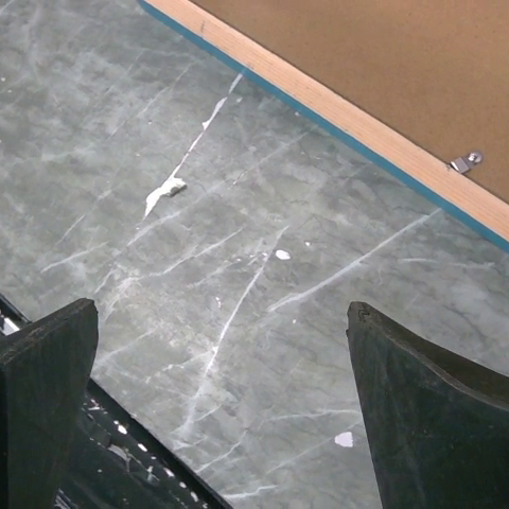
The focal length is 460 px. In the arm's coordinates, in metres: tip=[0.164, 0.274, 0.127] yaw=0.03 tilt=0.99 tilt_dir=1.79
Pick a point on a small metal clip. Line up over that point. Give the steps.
Small metal clip: pixel (472, 159)
Going straight down, the gripper lands at: (286, 303)
Offset right in the image ≈ 0.098 m
Offset up in the image ≈ 0.073 m
Image right, in the arm's axes = (cos(yaw), sin(yaw)) = (cos(0.03), sin(0.03)) = (1.000, 0.030)
Image up, in the arm's axes = (-sin(yaw), cos(yaw)) = (-0.030, 1.000)
Move = offset right × image right + offset up × image up = 0.098 × (1.000, 0.030) + 0.073 × (-0.030, 1.000) = (0.096, 0.076) m
Target = tip + move = (0.164, 0.274) + (0.096, 0.076) = (0.260, 0.350) m
Distance to move = √(0.096² + 0.076²) = 0.122 m
Lined up before the move (within 0.02 m)? 0.122 ≥ 0.02, so no
